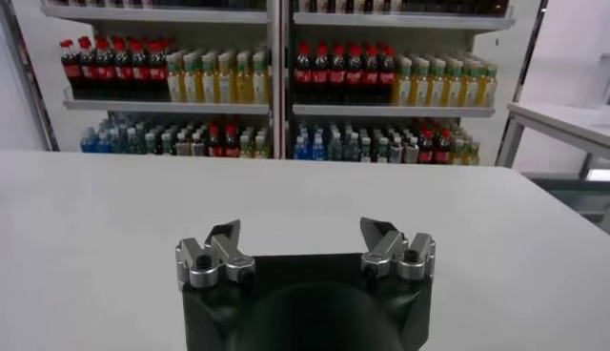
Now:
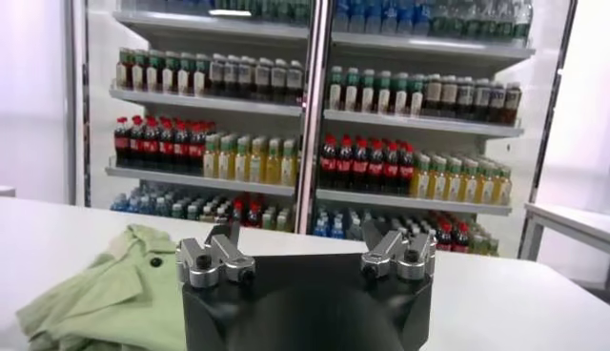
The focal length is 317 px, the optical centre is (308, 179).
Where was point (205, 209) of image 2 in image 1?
[179, 136]
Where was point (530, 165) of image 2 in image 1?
[518, 60]
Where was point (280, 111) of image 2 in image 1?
[245, 18]
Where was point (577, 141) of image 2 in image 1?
[572, 28]
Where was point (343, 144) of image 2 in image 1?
[318, 52]
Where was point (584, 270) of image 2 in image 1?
[562, 164]
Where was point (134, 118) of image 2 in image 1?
[81, 40]
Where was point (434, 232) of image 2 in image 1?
[415, 139]
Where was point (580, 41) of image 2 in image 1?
out of view
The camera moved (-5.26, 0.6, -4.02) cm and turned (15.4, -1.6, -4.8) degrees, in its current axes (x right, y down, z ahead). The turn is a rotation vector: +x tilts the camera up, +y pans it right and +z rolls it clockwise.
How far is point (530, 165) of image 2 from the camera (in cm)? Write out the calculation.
Same point in image 1: (518, 60)
Lens distortion: small
With the camera's turn undone = (518, 60) rotated by (-15.4, 1.6, 4.8) degrees = (525, 166)
Parallax in x = 525 - 530 = -5 px, too small to triangulate
Depth by eye: about 139.0 cm
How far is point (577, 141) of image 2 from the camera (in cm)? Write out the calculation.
Same point in image 1: (572, 28)
Lens distortion: small
With the camera's turn undone = (572, 28) rotated by (-15.4, 1.6, 4.8) degrees = (574, 141)
Parallax in x = 574 - 577 = -3 px, too small to triangulate
Depth by eye: about 190.1 cm
